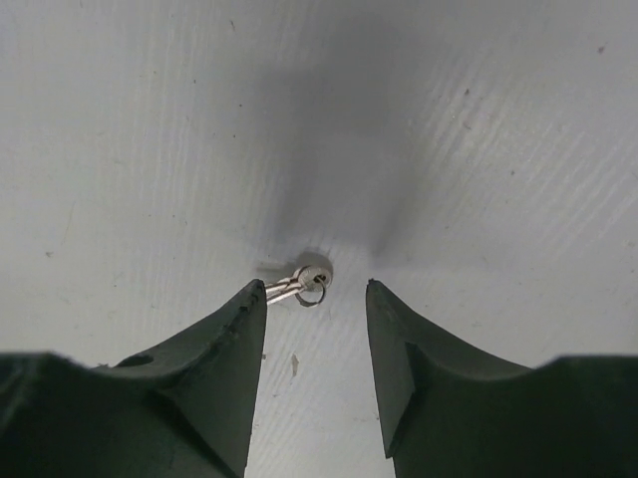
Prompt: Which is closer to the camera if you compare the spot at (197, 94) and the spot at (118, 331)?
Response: spot at (197, 94)

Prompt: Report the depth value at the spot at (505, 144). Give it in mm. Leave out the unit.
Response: 132

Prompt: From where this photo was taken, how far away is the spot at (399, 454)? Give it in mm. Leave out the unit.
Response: 91

